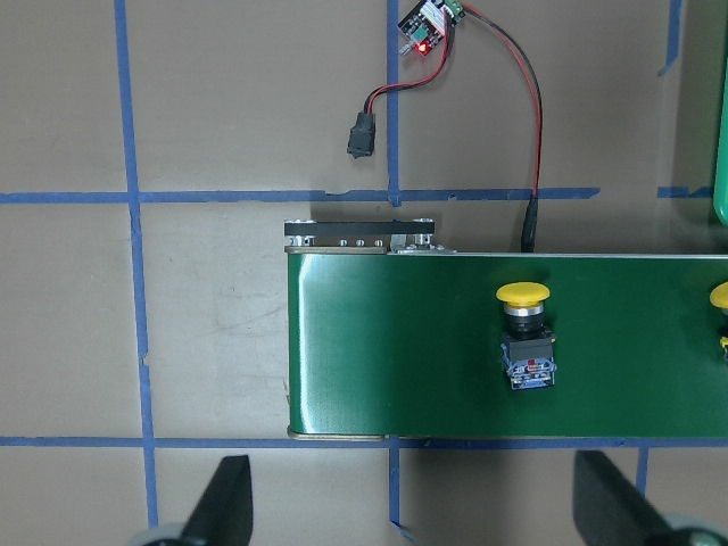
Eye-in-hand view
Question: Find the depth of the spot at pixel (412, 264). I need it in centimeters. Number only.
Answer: 41.4

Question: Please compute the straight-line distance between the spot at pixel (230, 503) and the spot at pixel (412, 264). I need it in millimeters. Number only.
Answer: 305

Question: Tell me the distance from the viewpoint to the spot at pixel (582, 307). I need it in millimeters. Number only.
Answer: 418

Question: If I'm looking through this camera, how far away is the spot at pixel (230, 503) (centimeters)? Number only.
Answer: 12.4

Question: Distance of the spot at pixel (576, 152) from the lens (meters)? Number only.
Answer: 0.472

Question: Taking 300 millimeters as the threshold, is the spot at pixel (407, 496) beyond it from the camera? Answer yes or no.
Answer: yes

